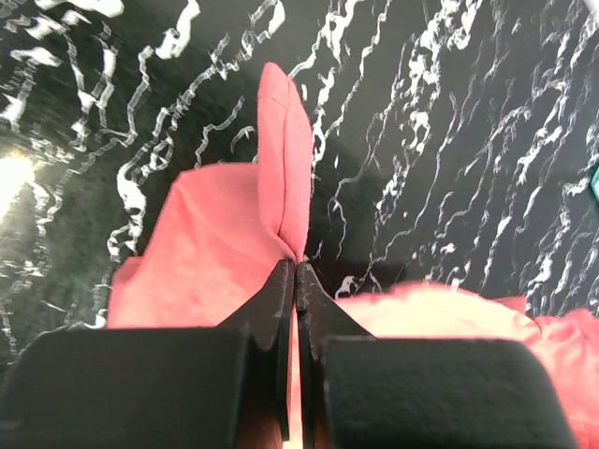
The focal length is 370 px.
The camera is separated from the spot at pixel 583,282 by 57.7 cm.
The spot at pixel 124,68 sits 25.8 cm from the camera.
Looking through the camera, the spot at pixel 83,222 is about 25.6 cm away.
